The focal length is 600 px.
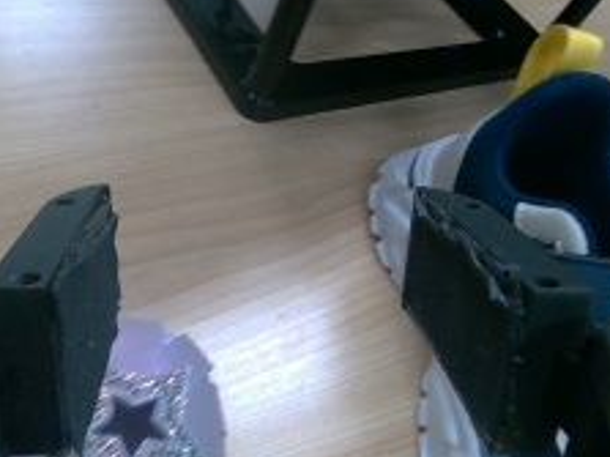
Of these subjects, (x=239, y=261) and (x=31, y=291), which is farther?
(x=239, y=261)

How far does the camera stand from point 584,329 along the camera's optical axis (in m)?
0.082

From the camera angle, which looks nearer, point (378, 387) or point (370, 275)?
point (378, 387)

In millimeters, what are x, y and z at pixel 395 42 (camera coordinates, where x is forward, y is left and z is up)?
(417, -59, 126)

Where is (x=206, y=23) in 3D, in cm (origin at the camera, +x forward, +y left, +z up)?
(33.6, 5.7, 11.7)

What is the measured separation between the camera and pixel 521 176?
25.5 cm

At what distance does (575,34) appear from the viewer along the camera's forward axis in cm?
24.7

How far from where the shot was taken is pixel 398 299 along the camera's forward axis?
28.3 cm

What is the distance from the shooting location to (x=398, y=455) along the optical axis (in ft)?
0.775

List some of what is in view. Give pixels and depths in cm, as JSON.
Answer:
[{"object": "glittery star", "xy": [140, 441], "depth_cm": 15.4}]

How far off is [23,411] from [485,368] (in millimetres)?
65

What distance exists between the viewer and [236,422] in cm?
21.9

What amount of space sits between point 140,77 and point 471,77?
0.221 metres

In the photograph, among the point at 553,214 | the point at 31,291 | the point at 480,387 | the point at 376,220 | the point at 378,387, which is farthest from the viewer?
the point at 376,220

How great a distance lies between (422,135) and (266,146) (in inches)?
4.09

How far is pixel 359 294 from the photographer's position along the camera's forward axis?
277 millimetres

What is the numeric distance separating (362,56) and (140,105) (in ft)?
0.473

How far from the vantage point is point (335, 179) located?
31.6 cm
